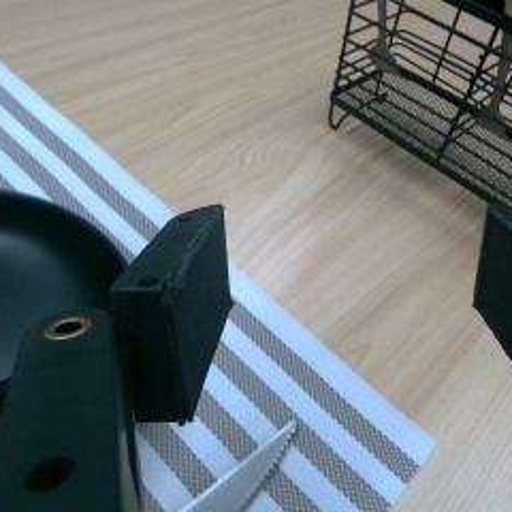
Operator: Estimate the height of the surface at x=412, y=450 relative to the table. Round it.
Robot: ~0 inches
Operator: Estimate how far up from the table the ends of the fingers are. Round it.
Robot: ~6 inches
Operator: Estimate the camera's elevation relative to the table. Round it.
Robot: ~9 inches
